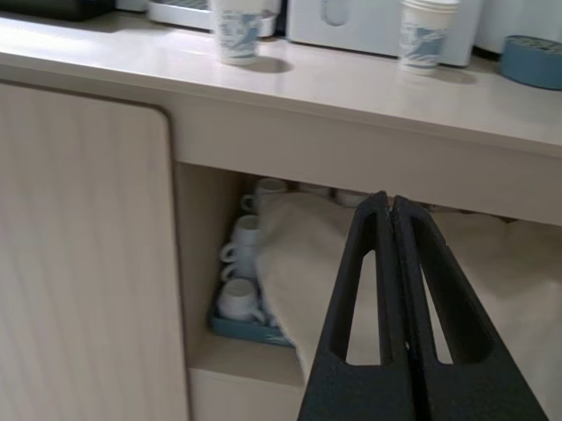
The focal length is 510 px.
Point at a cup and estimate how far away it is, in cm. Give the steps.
Pixel: (427, 7)
Opposite edges: (401, 24), (445, 39)
Apparent size = √((445 − 401)² + (39 − 24)²) = 46 px
Real size ≈ 6.3 cm
Distance from the camera = focal length × real size / apparent size = 510 × 6.3 / 46 = 69.8 cm
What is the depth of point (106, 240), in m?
0.708
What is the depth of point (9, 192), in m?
0.682
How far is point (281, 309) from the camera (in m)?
0.858
